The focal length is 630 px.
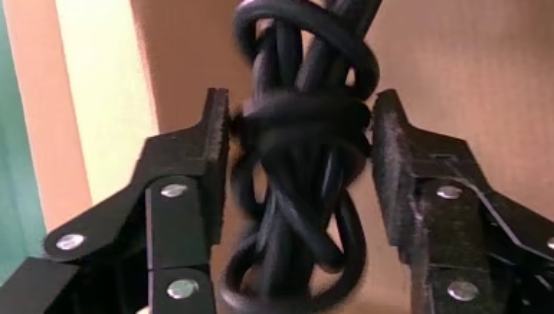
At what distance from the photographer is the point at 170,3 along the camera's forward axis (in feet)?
0.794

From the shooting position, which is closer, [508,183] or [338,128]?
[338,128]

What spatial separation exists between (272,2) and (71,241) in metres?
0.067

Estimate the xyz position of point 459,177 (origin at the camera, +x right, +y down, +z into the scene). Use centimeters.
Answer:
(3.7, 0.4, 12.7)

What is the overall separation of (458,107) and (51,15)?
26.0 cm

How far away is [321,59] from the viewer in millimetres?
144

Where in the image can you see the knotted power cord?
(304, 126)

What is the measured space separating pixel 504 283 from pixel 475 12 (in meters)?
0.110

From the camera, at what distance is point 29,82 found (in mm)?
398

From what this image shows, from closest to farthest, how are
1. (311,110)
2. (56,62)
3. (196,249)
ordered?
1. (196,249)
2. (311,110)
3. (56,62)

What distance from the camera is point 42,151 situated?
0.407m

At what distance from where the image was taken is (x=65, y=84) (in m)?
0.377

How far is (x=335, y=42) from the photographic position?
0.458ft

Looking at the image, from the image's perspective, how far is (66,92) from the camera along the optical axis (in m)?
0.379

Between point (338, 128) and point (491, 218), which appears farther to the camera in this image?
point (338, 128)

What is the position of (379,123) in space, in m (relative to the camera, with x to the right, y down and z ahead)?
(0.024, -0.008, 0.151)

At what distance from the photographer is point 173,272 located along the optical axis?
0.099 m

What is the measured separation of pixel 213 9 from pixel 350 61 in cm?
12.3
